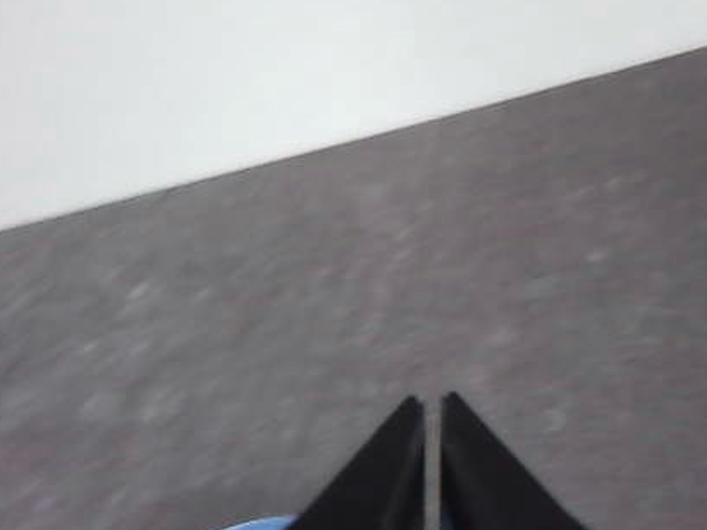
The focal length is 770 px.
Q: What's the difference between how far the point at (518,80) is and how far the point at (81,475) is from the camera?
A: roughly 7.6 in
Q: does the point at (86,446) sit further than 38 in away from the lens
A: nope
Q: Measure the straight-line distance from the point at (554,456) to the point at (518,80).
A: roughly 17.4 in
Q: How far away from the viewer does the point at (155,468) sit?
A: roughly 20.2 in
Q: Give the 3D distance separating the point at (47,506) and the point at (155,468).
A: roughly 3.0 in
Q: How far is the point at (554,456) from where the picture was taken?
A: roughly 15.5 in
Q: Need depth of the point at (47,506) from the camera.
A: roughly 20.8 in
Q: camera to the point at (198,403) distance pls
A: roughly 21.7 in
